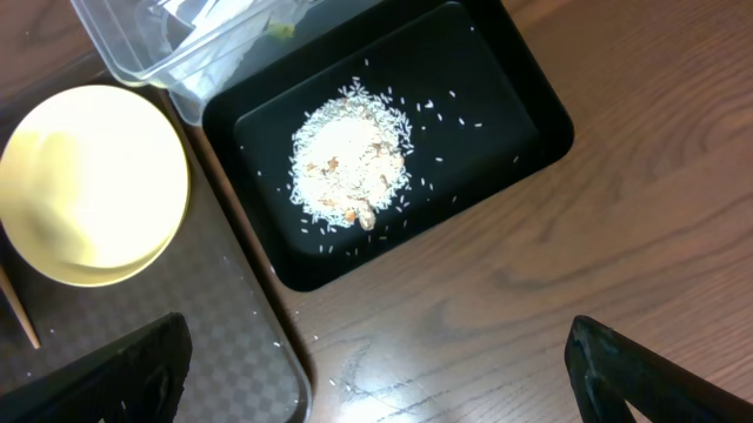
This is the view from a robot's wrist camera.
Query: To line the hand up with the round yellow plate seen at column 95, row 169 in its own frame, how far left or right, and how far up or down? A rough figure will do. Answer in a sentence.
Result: You'd move 272 mm left and 46 mm down.
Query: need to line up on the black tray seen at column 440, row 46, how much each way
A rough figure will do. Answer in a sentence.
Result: You'd go 60 mm right and 63 mm up.
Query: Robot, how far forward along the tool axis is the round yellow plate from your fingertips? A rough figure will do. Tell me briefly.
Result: 277 mm from the fingertips.
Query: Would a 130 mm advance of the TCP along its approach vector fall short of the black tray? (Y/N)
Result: Y.
